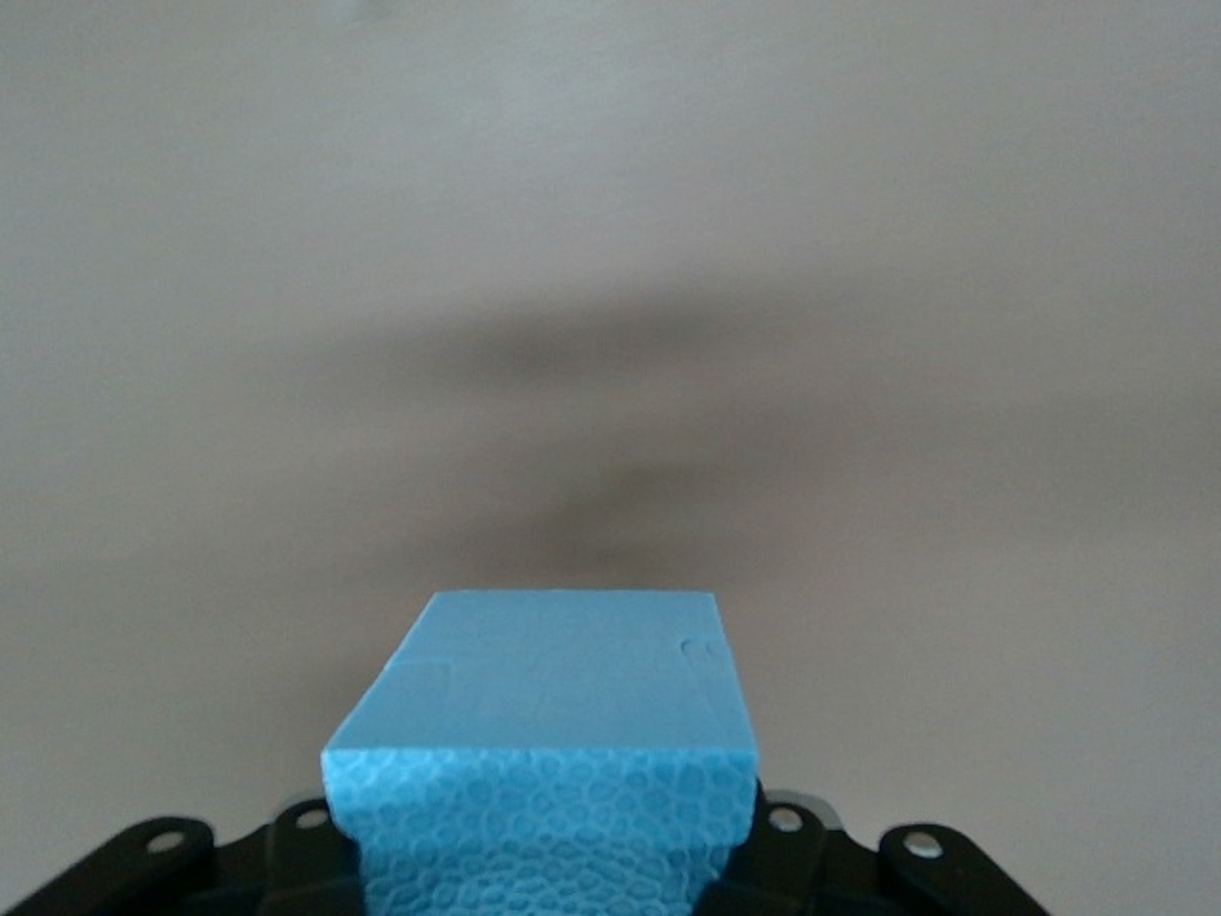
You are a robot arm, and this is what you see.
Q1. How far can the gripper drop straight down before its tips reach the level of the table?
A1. 5.9 inches

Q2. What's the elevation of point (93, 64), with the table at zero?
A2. 0.0 inches

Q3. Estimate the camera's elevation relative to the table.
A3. 11.1 inches

